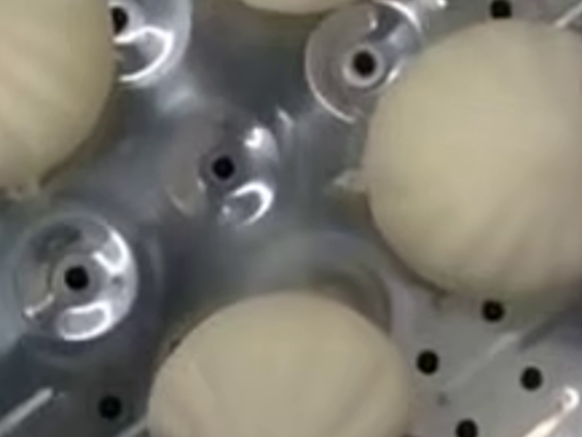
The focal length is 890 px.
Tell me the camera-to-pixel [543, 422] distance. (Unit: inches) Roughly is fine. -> 10 inches
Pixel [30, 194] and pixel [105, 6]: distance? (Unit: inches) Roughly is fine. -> 2 inches
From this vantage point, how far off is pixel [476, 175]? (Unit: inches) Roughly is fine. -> 8 inches
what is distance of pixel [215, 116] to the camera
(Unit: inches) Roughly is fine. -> 10 inches
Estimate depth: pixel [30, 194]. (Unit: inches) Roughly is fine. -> 9 inches
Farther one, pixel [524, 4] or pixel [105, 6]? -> Pixel [524, 4]
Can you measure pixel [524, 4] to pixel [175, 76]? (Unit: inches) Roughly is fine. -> 4 inches
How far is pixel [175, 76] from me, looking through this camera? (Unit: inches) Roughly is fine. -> 10 inches
